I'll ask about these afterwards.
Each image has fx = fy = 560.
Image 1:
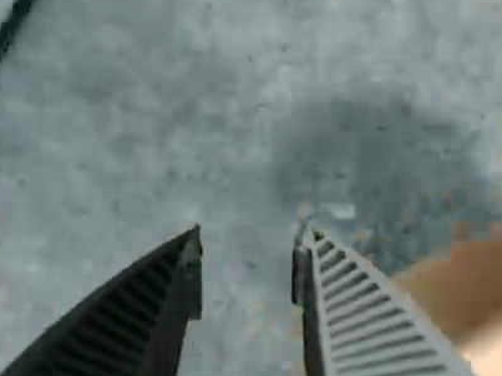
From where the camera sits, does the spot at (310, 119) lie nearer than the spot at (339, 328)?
No

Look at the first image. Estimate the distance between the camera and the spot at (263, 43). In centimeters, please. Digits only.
17.0

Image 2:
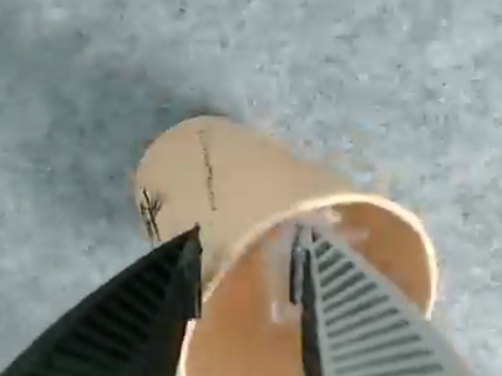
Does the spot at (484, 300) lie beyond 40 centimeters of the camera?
No

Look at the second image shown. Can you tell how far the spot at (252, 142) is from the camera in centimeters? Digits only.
18.9

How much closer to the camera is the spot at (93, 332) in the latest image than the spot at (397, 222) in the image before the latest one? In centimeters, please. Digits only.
6.4

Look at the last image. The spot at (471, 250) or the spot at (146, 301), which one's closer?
spot at (146, 301)

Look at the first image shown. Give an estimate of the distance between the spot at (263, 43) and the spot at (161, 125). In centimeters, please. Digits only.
4.1

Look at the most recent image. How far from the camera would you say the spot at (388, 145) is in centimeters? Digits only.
21.7

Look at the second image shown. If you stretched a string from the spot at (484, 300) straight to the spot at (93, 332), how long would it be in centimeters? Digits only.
19.4

